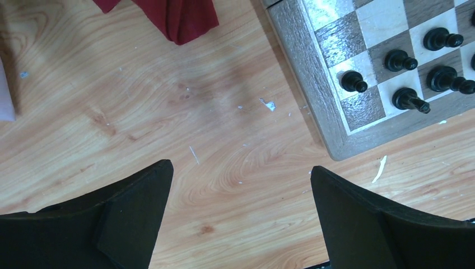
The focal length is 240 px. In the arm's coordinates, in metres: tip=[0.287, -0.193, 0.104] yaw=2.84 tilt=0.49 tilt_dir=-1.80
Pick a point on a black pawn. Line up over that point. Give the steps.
Black pawn: at (439, 39)
Where the gripper would land: (245, 120)
Gap right in the image ≈ 0.136 m
Gap up in the image ≈ 0.076 m
Image right, in the arm's axes = (cos(yaw), sin(yaw)) = (cos(2.84), sin(2.84)) = (-0.955, 0.297)
Image up, in the arm's axes = (-sin(yaw), cos(yaw)) = (-0.297, -0.955)
Move = gap right × image right + gap up × image up = 0.136 × (-0.955, 0.297) + 0.076 × (-0.297, -0.955) = (-0.152, -0.032) m
Target = tip + move = (0.287, -0.193) + (-0.152, -0.032) = (0.135, -0.225) m
Length of the move = √((-0.152)² + (-0.032)²) = 0.155 m
Already lined up (within 0.02 m)? 0.155 ≥ 0.02, so no
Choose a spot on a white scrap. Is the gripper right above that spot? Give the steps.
White scrap: at (383, 161)
Where the gripper would land: (245, 120)
Gap right in the image ≈ 0.143 m
Gap up in the image ≈ -0.040 m
Image right, in the arm's axes = (cos(yaw), sin(yaw)) = (cos(2.84), sin(2.84)) = (-0.955, 0.297)
Image up, in the arm's axes = (-sin(yaw), cos(yaw)) = (-0.297, -0.955)
Move = gap right × image right + gap up × image up = 0.143 × (-0.955, 0.297) + (-0.040) × (-0.297, -0.955) = (-0.125, 0.081) m
Target = tip + move = (0.287, -0.193) + (-0.125, 0.081) = (0.162, -0.112) m
Length of the move = √((-0.125)² + 0.081²) = 0.149 m
Lined up (within 0.02 m)? 0.149 ≥ 0.02, so no
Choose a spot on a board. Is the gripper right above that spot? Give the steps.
Board: at (339, 36)
Where the gripper would land: (245, 120)
Gap right in the image ≈ 0.068 m
Gap up in the image ≈ 0.077 m
Image right, in the arm's axes = (cos(yaw), sin(yaw)) = (cos(2.84), sin(2.84)) = (-0.955, 0.297)
Image up, in the arm's axes = (-sin(yaw), cos(yaw)) = (-0.297, -0.955)
Move = gap right × image right + gap up × image up = 0.068 × (-0.955, 0.297) + 0.077 × (-0.297, -0.955) = (-0.088, -0.053) m
Target = tip + move = (0.287, -0.193) + (-0.088, -0.053) = (0.199, -0.246) m
Length of the move = √((-0.088)² + (-0.053)²) = 0.103 m
Lined up (within 0.02 m)? 0.103 ≥ 0.02, so no
